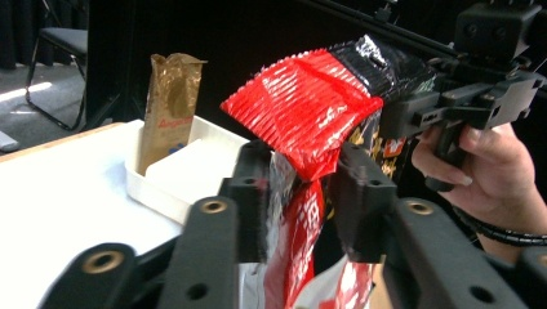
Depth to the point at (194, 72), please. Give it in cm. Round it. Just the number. 39
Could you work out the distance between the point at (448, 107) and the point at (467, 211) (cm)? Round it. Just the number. 14
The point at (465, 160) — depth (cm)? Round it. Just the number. 24
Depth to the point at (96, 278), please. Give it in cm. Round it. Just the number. 5
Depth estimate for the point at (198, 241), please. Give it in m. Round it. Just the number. 0.06
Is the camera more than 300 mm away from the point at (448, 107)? no
